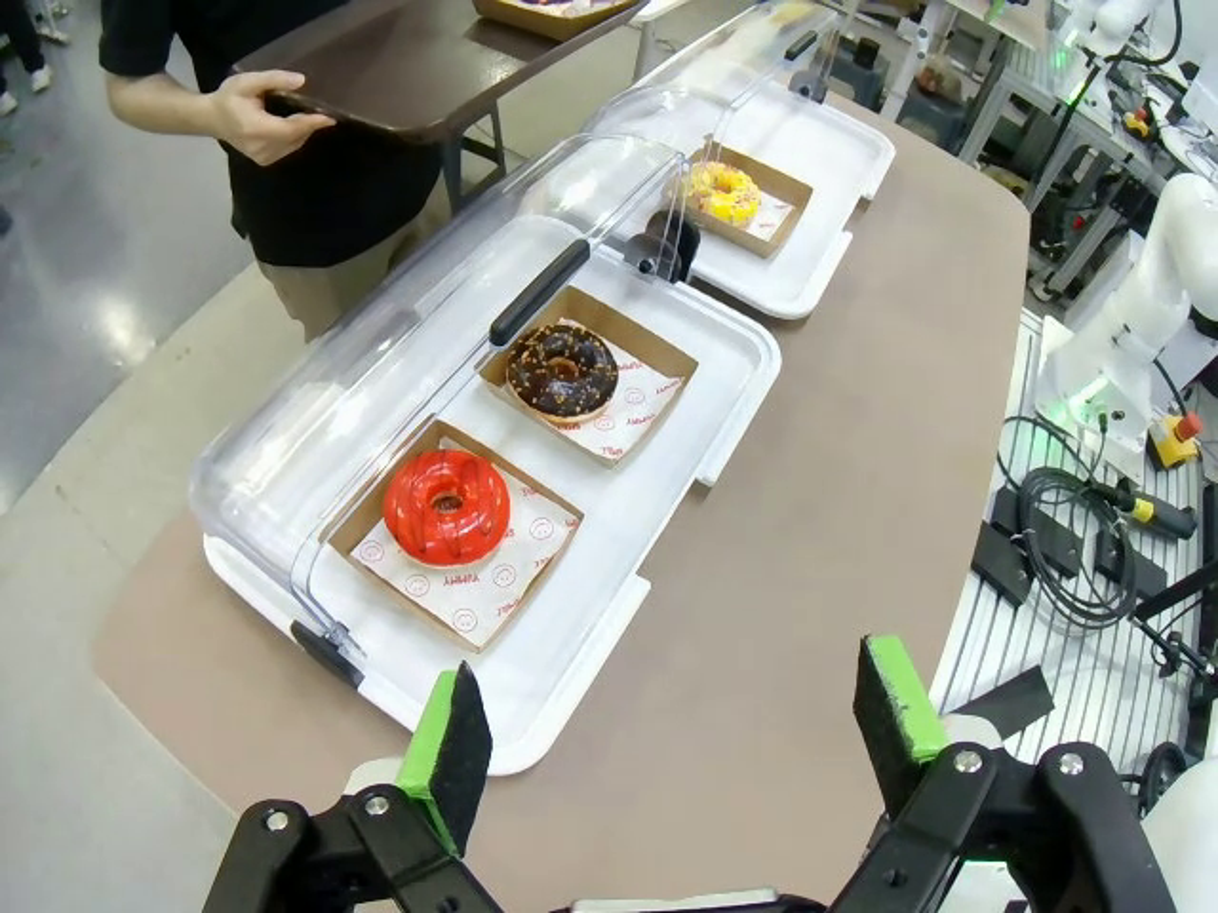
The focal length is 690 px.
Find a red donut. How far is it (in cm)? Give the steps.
Location: (446, 499)
Edges: (383, 507), (509, 507)
Apparent size = 509 - 383 = 126 px
Physical size: about 9.1 cm
Depth = focal length * physical size / apparent size = 690 * 9.1 / 126 = 49.8 cm
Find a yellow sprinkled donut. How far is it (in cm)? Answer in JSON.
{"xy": [726, 191], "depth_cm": 72.0}
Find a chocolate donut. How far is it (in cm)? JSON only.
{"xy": [560, 366], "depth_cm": 56.8}
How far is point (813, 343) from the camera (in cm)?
66.2
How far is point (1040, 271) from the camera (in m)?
2.24
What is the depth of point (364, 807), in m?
0.09
